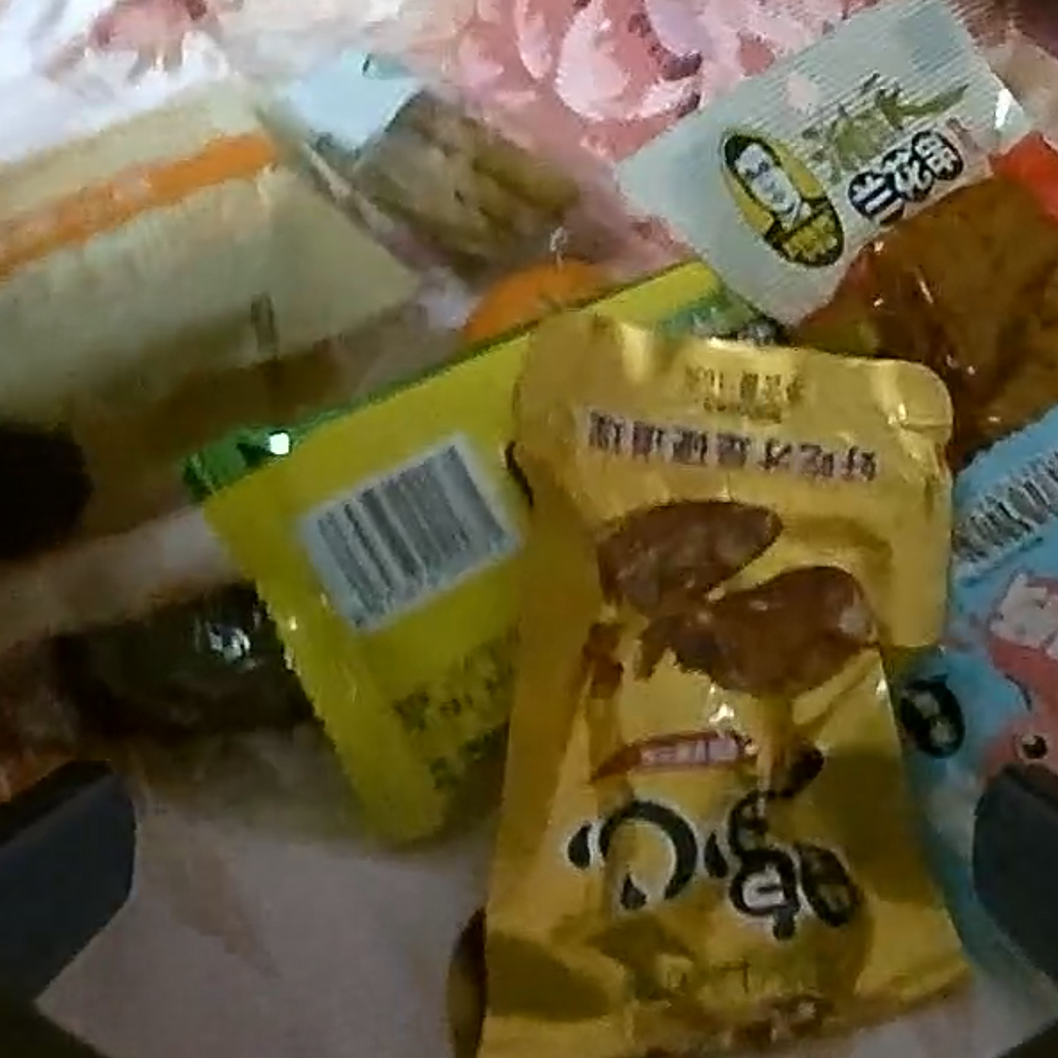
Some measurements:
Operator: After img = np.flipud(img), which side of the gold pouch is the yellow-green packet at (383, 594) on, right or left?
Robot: left
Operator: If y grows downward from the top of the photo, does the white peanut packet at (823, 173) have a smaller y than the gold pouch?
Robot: yes
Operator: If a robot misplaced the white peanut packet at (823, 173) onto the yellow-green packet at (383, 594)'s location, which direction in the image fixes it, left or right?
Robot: right
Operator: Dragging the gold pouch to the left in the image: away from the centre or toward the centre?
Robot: toward the centre
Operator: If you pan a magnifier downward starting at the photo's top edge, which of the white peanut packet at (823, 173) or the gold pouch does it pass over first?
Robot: the white peanut packet
